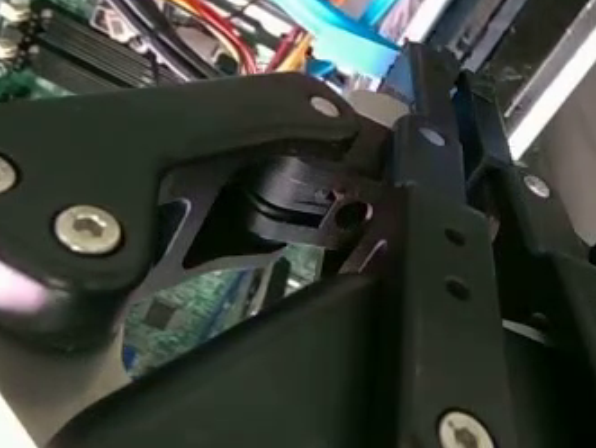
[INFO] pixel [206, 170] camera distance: 9 cm
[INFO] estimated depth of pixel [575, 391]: 8 cm
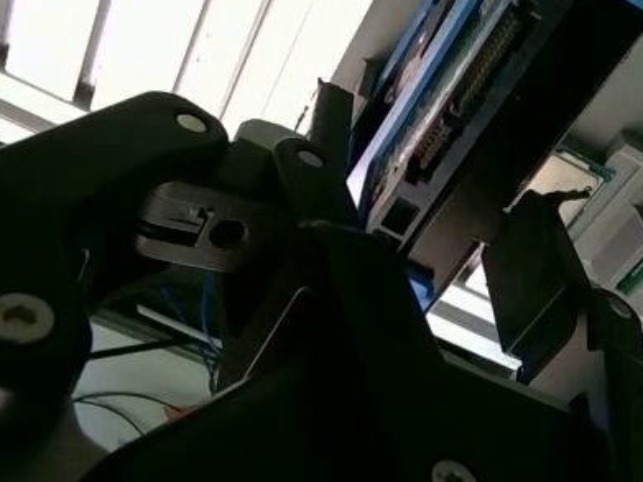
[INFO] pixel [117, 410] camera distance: 149 cm
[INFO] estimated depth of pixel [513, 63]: 11 cm
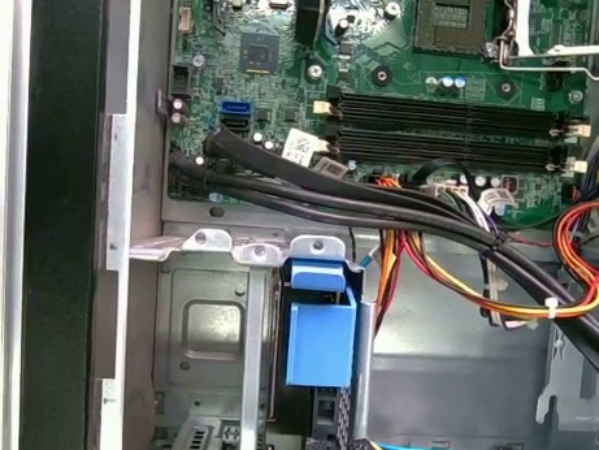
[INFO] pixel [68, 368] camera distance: 14 cm
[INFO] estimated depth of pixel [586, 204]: 28 cm
